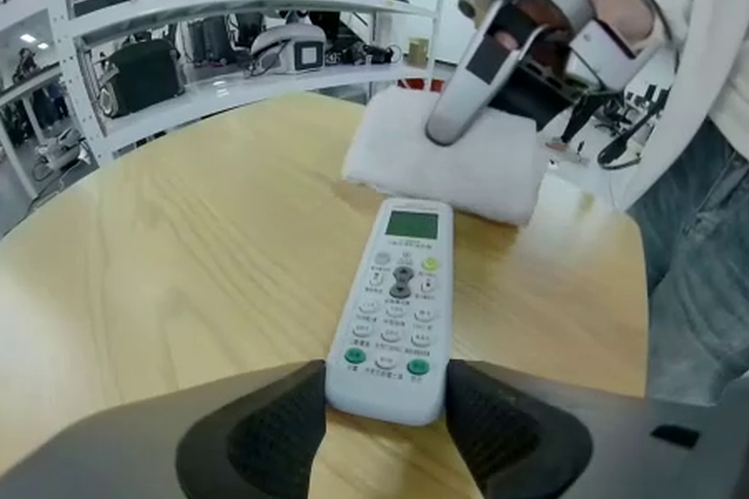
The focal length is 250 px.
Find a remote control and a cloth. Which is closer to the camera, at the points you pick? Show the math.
Remote control: pixel (395, 308), depth ≈ 10.6 cm
Cloth: pixel (441, 162), depth ≈ 17.7 cm
Depths: 10.6 < 17.7
Answer: remote control
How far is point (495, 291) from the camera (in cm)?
14.3
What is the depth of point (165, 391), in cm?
9.0
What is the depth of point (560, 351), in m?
0.115
